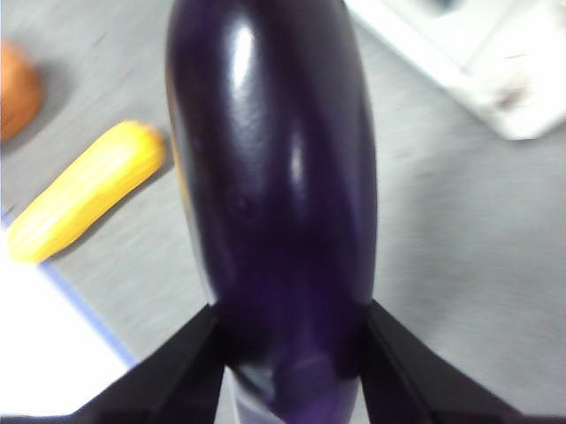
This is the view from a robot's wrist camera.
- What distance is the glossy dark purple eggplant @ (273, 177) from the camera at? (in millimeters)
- 71 mm
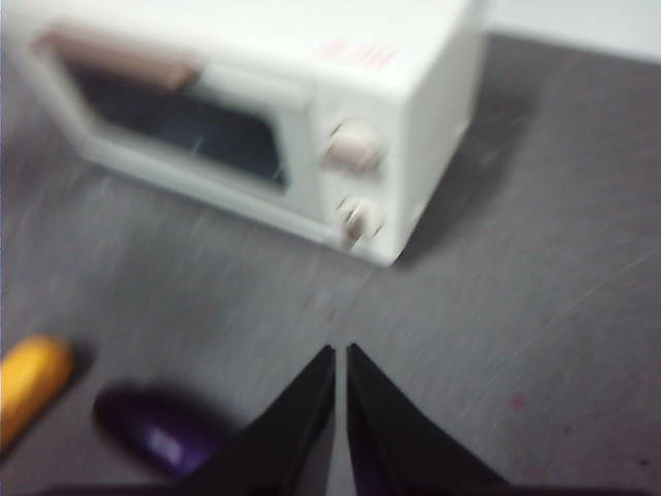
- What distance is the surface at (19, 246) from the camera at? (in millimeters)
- 458 mm
